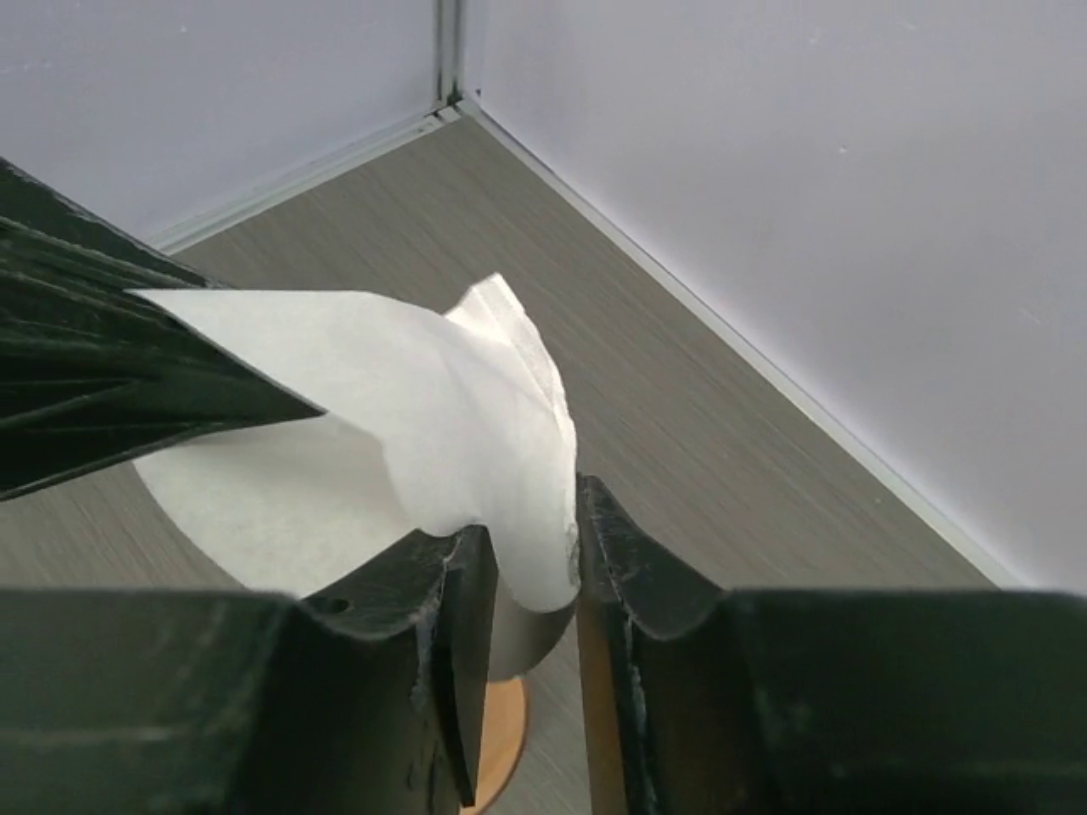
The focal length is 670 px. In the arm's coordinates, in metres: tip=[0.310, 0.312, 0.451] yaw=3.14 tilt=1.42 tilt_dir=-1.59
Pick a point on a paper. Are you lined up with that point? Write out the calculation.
Paper: at (444, 433)
Spot straight below the gripper: (533, 488)
Offset right in the picture ≈ -0.020 m
Offset up in the picture ≈ 0.007 m
Picture right, in the arm's axes = (cos(yaw), sin(yaw)) = (cos(3.14), sin(3.14)) = (-1.000, 0.002)
Picture up, in the arm's axes = (-sin(yaw), cos(yaw)) = (-0.002, -1.000)
Move = offset right × picture right + offset up × picture up = -0.020 × (-1.000, 0.002) + 0.007 × (-0.002, -1.000) = (0.020, -0.007) m
New position = tip + move = (0.310, 0.312) + (0.020, -0.007) = (0.330, 0.305) m
Distance to move = √(0.020² + (-0.007)²) = 0.021 m
Lined up (within 0.02 m)? 0.021 ≥ 0.02, so no
